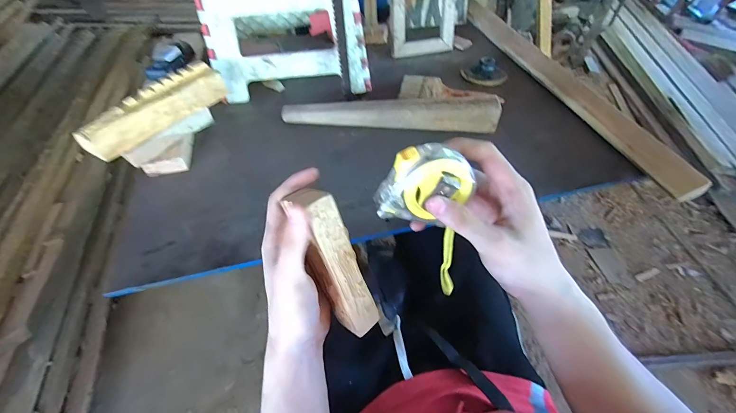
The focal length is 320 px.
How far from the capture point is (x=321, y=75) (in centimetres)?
59.9

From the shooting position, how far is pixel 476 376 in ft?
1.33

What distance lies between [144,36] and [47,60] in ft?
2.04

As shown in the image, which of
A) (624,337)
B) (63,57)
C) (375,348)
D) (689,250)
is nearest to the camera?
(375,348)

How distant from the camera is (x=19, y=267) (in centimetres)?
91.8

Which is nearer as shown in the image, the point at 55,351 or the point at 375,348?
the point at 375,348

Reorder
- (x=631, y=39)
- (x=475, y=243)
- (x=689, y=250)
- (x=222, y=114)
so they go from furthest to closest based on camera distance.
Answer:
(x=631, y=39) > (x=689, y=250) > (x=222, y=114) > (x=475, y=243)

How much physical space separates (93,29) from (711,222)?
3.07 m

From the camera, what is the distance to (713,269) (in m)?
1.16

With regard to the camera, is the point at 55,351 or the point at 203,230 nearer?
the point at 203,230

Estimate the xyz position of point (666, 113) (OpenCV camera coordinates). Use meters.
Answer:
(1.488, -0.464, 1.587)

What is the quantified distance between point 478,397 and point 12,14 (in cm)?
201.4

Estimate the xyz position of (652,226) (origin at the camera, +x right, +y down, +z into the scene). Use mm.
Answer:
(1166, 81, 1307)

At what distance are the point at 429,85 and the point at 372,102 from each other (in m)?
0.15

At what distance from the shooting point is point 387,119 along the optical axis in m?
0.54

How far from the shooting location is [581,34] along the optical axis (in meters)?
2.06

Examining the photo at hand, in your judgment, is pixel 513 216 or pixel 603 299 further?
pixel 603 299

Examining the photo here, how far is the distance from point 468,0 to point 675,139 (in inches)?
58.48

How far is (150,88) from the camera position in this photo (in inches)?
18.35

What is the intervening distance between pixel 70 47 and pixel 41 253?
1.06m

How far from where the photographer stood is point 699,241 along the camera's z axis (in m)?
1.24

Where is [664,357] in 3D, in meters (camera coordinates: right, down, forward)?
(0.901, 0.459, 0.969)

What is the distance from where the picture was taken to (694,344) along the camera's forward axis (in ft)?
3.31
